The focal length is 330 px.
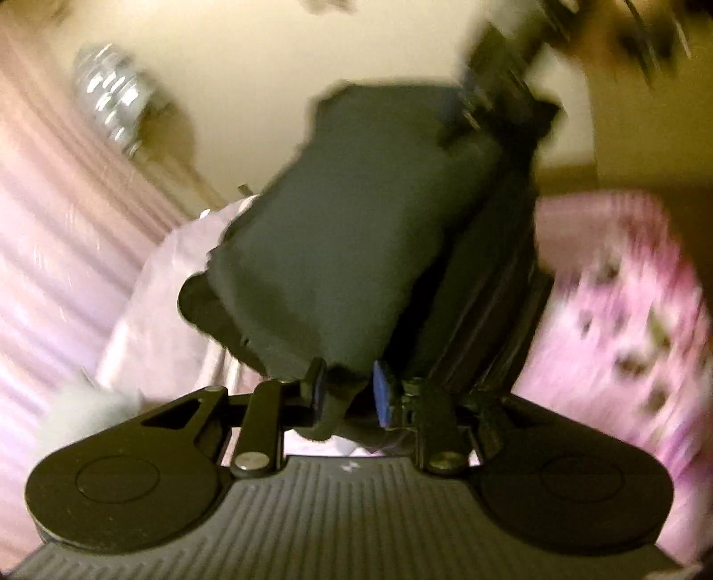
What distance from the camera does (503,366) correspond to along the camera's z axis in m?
0.370

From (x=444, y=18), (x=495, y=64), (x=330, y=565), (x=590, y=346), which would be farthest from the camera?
(x=444, y=18)

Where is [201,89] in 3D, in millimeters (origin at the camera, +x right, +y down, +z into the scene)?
(-771, -1005, 1351)

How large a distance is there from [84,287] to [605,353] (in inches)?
73.34

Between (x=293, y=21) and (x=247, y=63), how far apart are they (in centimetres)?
31.2

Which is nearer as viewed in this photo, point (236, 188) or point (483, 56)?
point (483, 56)

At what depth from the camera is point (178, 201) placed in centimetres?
173.6

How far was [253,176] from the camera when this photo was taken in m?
1.829

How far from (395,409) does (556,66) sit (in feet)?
4.598

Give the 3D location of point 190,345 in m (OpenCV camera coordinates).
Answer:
(-0.303, 0.108, 0.566)

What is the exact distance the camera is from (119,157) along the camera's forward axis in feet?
4.371

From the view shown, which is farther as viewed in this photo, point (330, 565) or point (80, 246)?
point (80, 246)

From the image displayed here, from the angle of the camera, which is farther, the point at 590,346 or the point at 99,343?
the point at 99,343

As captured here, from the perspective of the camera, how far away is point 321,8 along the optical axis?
944mm

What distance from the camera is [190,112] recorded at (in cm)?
147.9

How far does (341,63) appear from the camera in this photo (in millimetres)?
1153

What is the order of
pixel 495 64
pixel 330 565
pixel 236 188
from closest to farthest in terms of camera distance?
pixel 330 565
pixel 495 64
pixel 236 188

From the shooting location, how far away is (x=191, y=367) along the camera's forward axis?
0.539m

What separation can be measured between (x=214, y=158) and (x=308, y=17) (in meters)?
1.051

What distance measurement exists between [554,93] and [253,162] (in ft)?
5.107

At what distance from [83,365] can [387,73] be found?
74.62 inches

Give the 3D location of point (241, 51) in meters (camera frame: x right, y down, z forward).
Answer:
(-0.495, -1.048, 1.150)

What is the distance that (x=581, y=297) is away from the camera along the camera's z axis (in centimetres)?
39.8
